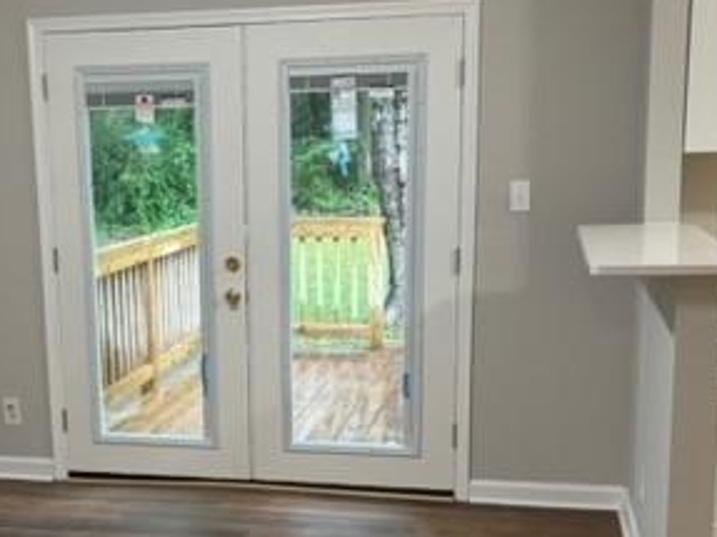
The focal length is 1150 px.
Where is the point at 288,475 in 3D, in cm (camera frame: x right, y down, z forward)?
(-30, 89, 485)

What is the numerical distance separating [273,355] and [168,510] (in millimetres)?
781

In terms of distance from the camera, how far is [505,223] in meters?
4.59

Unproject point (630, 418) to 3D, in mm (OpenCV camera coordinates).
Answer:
(1049, 587, 4552)

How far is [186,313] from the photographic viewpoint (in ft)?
15.9

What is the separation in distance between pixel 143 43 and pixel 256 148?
2.07 feet

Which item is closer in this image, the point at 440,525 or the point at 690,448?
the point at 690,448

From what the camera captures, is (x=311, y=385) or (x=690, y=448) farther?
(x=311, y=385)

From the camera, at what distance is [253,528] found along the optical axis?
14.3 ft

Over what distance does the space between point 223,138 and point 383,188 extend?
26.8 inches

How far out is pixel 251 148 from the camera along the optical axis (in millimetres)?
4690

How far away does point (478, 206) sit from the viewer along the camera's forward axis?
460 centimetres

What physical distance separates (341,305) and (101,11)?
155cm

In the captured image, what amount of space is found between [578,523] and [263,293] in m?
1.55

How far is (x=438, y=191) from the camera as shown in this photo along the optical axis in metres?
4.61

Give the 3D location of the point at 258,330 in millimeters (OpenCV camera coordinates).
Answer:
(-419, 261, 4778)

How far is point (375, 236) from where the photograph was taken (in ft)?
15.4

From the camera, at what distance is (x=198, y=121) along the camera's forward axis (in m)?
4.73

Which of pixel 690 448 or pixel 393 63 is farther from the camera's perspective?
pixel 393 63

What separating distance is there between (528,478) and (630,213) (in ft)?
3.68

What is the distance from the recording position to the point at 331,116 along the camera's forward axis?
15.3 ft
